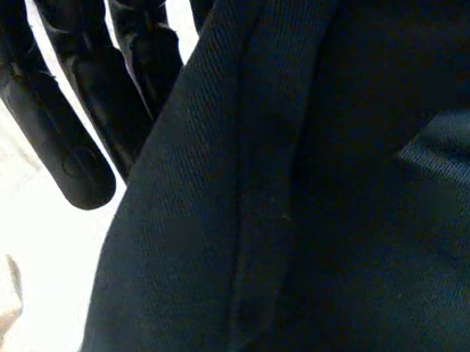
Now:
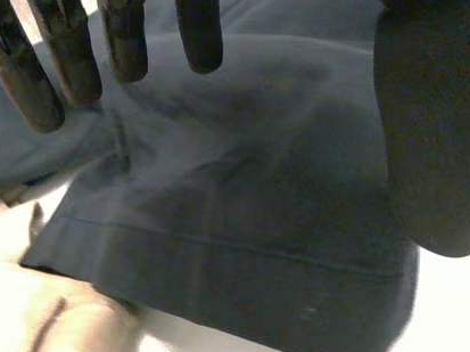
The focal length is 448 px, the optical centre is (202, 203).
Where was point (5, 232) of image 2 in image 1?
out of view
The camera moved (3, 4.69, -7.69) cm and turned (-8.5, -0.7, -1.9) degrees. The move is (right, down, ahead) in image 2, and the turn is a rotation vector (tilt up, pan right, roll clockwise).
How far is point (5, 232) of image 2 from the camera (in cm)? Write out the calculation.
In image 1: out of view, so can't triangulate
Depth by eye ≈ 31.4 cm
